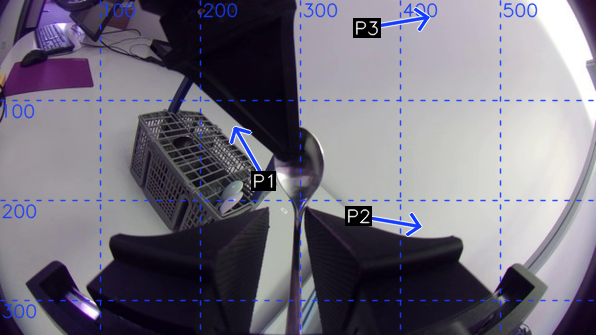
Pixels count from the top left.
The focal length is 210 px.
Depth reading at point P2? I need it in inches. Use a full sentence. The distance between the lens and point P2 is 24.3 inches.
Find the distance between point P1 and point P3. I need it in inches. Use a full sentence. The real-world distance between point P1 and point P3 is approximately 30.7 inches.
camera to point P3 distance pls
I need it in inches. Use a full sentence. Looking through the camera, point P3 is about 19.0 inches away.
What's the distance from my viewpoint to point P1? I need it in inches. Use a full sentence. From the look of it, point P1 is 28.1 inches from the camera.
